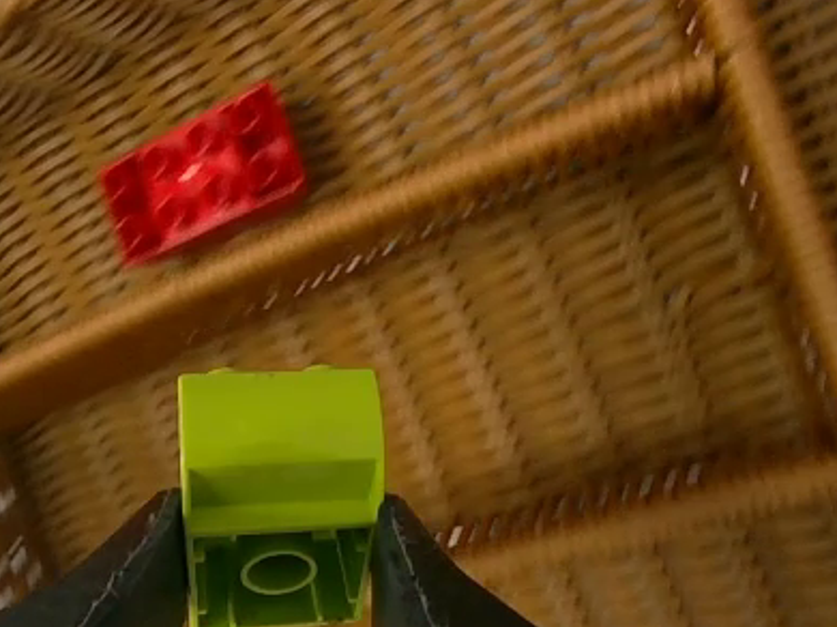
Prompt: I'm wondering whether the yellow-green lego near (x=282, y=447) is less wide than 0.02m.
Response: Nope

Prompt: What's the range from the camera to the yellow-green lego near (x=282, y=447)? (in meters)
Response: 0.131m

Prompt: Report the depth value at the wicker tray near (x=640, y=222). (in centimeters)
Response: 21.5cm

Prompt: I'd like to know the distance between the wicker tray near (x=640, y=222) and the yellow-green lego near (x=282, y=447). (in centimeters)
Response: 13.4cm

